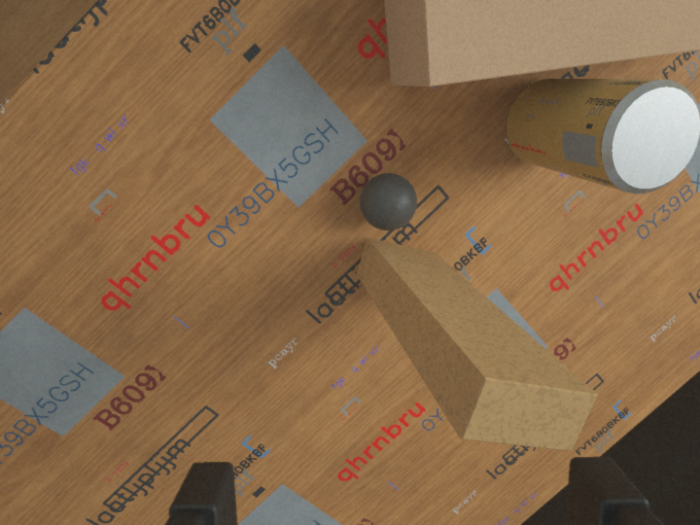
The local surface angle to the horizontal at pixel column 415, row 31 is 90 deg.
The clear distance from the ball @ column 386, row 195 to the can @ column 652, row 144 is 8.8 centimetres.
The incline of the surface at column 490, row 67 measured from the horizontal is 0 deg.
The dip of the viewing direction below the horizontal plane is 67 deg.
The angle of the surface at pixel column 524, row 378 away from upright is 1 deg.
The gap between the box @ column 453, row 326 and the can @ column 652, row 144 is 10.0 centimetres.
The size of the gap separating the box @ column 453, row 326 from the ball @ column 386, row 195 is 1.3 centimetres.
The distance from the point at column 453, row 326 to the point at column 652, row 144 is 16.2 centimetres.
